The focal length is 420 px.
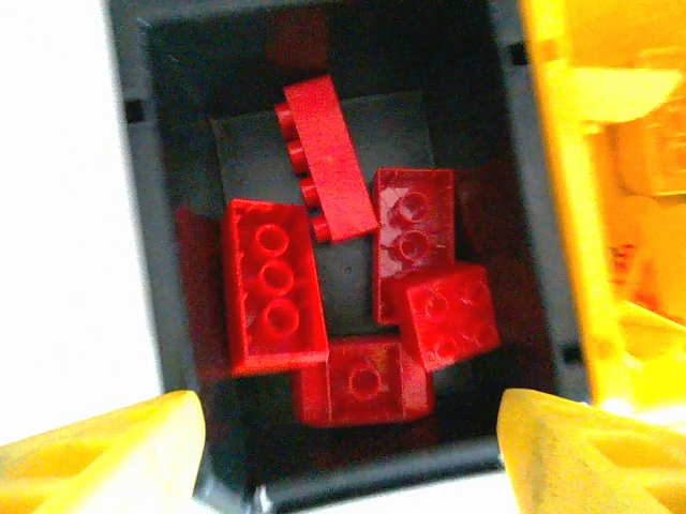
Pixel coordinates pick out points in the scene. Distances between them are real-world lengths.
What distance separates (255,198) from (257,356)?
75mm

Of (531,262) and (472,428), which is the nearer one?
(531,262)

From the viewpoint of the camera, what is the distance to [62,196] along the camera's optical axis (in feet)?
0.62

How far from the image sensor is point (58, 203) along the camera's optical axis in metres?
0.19

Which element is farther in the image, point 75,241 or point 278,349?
point 75,241

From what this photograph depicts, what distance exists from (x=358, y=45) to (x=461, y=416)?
14.7 cm

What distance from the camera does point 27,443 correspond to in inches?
2.72

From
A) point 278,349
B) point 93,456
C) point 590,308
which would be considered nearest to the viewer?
point 93,456

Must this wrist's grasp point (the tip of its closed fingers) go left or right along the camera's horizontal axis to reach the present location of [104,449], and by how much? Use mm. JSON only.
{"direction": "left", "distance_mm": 42}

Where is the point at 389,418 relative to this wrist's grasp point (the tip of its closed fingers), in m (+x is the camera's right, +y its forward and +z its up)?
(0.017, 0.072, -0.029)

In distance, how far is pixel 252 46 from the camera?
0.14 metres

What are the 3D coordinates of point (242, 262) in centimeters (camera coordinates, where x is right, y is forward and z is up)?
(-3.6, 15.0, -0.2)

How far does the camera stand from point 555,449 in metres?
0.07

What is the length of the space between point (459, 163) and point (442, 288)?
0.05 m

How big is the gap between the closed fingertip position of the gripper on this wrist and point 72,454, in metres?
0.05

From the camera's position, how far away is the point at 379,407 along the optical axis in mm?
168

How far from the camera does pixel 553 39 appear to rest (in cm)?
12.1

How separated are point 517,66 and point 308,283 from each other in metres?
0.10

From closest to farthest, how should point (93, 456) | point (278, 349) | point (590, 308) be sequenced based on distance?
point (93, 456) < point (590, 308) < point (278, 349)

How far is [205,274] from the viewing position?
138mm

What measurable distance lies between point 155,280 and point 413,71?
131mm

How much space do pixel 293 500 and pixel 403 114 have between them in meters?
0.17

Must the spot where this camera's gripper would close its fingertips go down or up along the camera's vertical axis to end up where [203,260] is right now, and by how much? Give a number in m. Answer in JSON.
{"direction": "up", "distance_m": 0.033}

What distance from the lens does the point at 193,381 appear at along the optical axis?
0.372ft

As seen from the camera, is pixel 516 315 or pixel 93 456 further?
pixel 516 315

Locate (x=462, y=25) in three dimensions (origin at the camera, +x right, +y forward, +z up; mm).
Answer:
(40, 141, 78)

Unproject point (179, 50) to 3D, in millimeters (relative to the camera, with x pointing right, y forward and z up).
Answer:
(-51, 131, 64)
